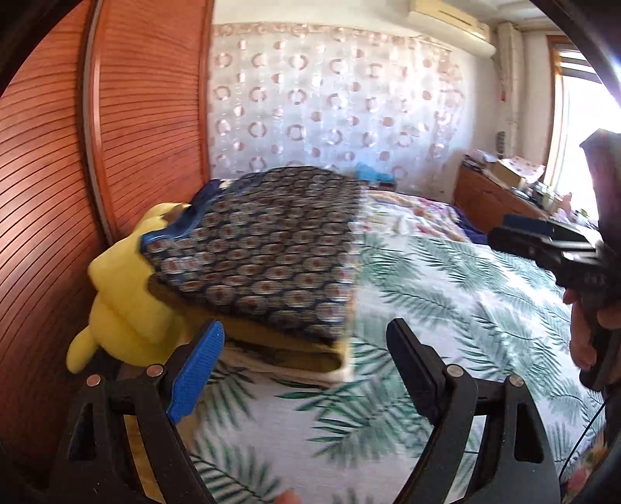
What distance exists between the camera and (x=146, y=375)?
2.53 inches

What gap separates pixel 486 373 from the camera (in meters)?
0.17

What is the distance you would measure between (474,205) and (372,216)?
4.283ft

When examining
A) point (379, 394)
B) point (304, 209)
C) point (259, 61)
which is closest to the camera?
point (379, 394)

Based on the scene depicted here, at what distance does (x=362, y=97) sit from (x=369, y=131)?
0.30 meters

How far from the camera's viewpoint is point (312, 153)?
1.83 metres

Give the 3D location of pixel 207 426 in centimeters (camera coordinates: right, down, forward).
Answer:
(-7.5, 12.8, 14.1)

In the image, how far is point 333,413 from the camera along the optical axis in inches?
6.26

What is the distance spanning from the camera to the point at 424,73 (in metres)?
1.34

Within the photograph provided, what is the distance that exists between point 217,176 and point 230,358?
2.07 metres

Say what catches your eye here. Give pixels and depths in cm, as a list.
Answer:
- folded patterned garment (268, 248): 20.9 cm

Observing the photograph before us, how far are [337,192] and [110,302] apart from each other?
379 mm

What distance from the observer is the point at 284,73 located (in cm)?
144.8

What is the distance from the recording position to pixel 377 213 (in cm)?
110.8

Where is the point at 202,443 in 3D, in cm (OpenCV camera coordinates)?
(-7.6, 13.6, 12.9)

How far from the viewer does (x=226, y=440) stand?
0.13m

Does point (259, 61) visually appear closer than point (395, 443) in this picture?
No

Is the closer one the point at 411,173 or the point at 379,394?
the point at 379,394
